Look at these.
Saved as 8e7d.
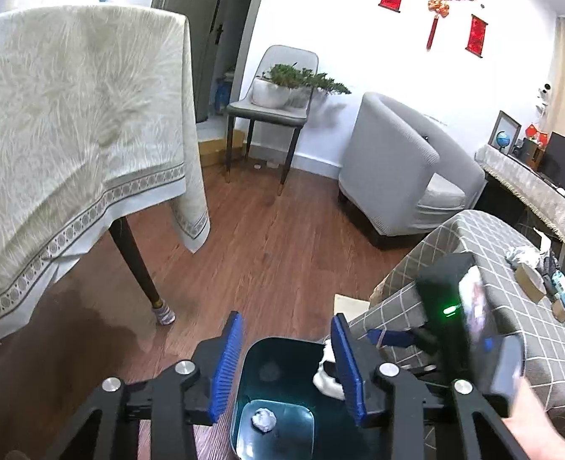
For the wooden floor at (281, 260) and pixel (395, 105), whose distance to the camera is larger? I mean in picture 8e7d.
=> The more distant is pixel (395, 105).
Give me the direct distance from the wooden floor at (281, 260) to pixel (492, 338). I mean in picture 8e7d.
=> Just about 87.9 centimeters.
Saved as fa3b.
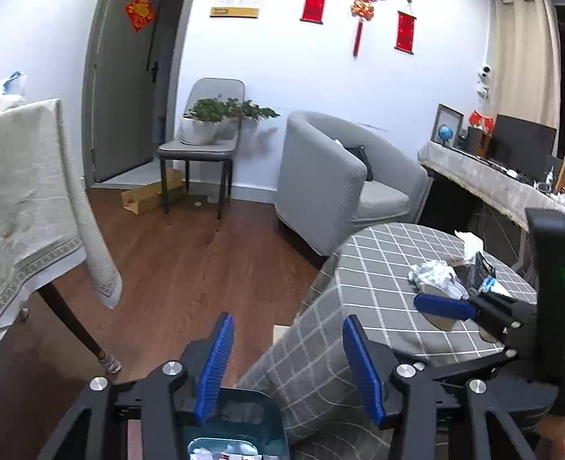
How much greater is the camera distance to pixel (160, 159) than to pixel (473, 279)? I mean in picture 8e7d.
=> Pixel (160, 159) sits 18.9 centimeters further back.
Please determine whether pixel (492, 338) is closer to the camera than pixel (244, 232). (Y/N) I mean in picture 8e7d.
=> Y
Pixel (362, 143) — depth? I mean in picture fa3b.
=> Roughly 150.3 centimeters.
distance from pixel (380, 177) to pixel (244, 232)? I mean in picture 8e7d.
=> Somewhere around 65.1 centimeters.
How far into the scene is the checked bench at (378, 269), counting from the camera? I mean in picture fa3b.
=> Roughly 33.3 centimeters.
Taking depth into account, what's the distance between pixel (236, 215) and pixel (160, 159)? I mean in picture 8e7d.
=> Roughly 84.4 centimeters in a straight line.
